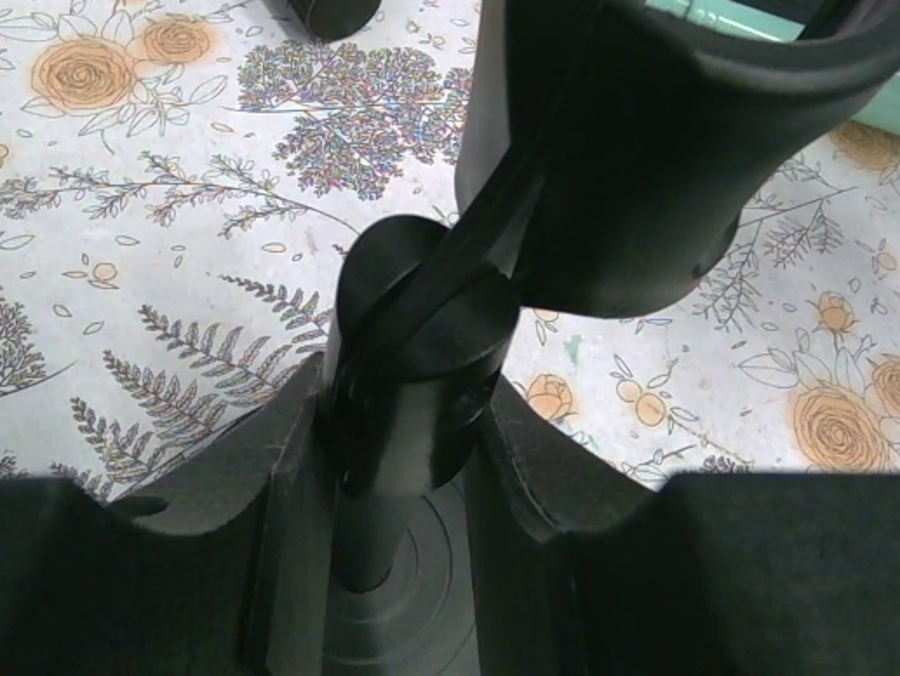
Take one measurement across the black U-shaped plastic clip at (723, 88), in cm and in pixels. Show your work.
Real span ≈ 3.6 cm
Edges: (479, 54), (860, 107)
Span in the image = sqrt((860 - 479)^2 + (107 - 54)^2) = 385 px
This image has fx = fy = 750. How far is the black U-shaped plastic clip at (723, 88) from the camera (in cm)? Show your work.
Distance = focal length * real span / span in the image = 750 * 3.6 / 385 = 7.0 cm
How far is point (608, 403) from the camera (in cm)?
27.0
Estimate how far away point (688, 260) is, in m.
0.09
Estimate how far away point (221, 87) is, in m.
0.31
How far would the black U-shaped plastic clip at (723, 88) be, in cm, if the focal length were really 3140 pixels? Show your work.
Distance = focal length * real span / span in the image = 3140 * 3.6 / 385 = 29.4 cm
